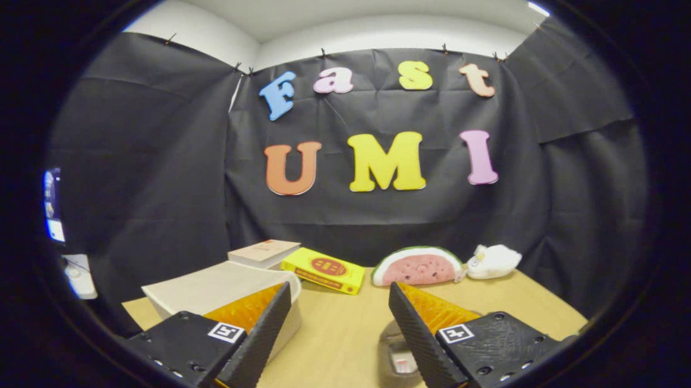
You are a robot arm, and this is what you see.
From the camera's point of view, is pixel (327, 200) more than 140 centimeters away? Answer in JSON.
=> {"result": false}
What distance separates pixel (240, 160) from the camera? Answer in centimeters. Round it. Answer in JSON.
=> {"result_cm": 106}
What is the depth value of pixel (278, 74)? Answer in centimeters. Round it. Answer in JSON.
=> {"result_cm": 113}
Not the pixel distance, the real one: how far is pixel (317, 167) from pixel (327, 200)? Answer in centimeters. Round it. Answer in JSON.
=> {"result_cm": 20}
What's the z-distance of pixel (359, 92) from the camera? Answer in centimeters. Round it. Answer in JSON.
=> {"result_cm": 98}
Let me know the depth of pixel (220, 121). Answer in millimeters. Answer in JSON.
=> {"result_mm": 1053}
